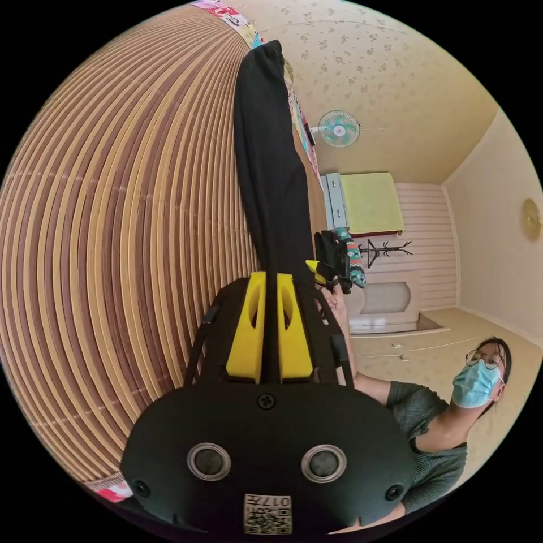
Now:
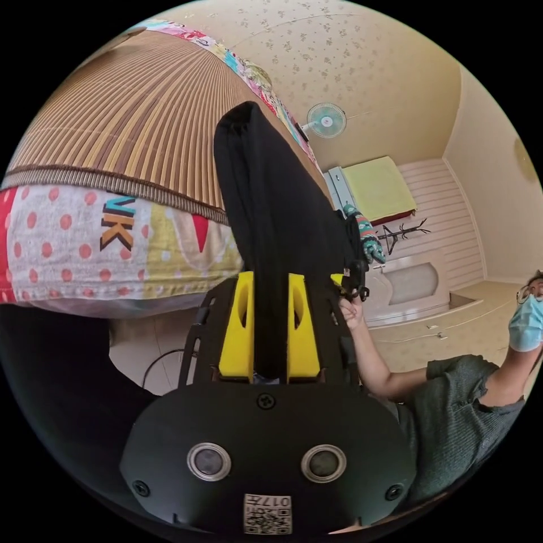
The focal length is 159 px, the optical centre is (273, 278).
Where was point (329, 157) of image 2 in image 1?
[330, 163]
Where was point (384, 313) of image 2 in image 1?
[354, 319]
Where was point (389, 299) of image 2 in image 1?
[361, 308]
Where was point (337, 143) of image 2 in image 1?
[342, 152]
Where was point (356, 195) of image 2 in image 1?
[348, 205]
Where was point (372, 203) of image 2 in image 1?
[362, 216]
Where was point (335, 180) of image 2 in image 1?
[330, 186]
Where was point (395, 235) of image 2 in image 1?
[377, 251]
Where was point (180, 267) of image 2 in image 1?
hidden
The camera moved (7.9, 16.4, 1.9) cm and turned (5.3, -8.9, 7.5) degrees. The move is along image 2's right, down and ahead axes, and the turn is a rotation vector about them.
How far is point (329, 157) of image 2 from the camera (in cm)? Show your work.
Match in image 1: (330, 163)
Lens distortion: too large to triangulate
Depth by eye: about 184.8 cm
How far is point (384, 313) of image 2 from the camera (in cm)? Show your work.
Match in image 1: (354, 319)
Lens distortion: too large to triangulate
Depth by eye: about 211.7 cm
